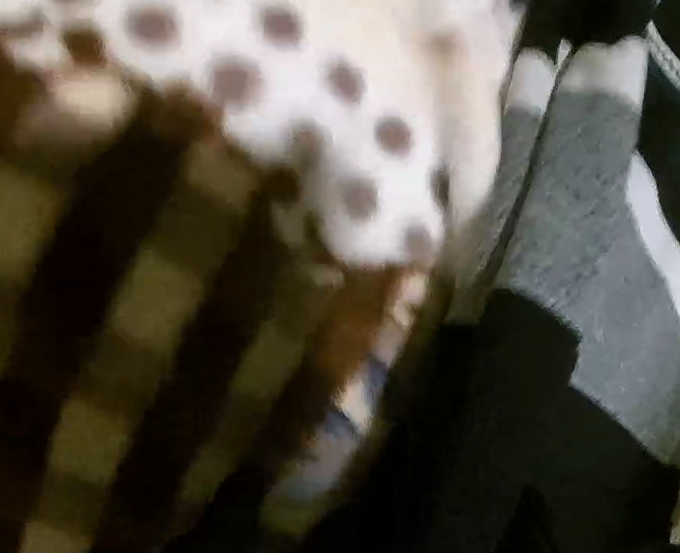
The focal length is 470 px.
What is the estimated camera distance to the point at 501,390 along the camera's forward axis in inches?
4.43

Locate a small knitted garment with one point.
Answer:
(589,277)

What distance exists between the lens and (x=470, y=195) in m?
0.13

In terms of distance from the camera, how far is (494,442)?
0.11 metres

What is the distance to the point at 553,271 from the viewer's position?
4.95 inches

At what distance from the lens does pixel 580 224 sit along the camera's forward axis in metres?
0.13

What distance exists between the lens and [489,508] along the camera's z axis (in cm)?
10.7

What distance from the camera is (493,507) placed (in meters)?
0.11
